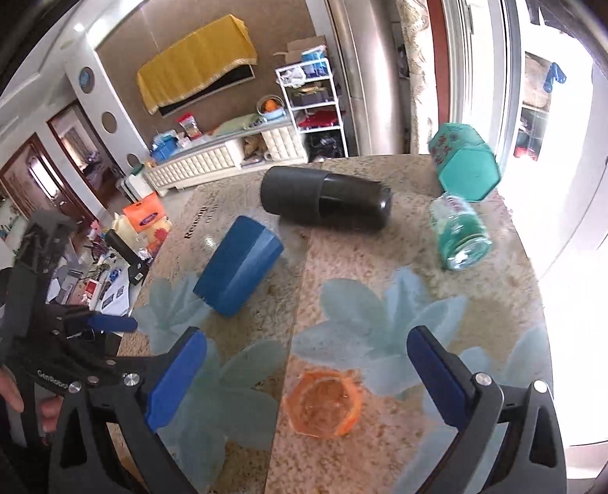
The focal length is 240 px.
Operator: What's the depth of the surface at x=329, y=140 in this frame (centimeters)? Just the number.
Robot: 158
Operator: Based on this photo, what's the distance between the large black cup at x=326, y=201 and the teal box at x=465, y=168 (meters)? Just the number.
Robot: 0.20
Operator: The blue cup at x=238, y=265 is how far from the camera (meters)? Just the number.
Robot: 0.27
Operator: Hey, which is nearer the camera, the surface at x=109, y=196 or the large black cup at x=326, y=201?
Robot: large black cup at x=326, y=201
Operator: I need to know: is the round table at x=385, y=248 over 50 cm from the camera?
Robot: No.
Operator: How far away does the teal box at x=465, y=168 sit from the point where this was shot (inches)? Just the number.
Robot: 10
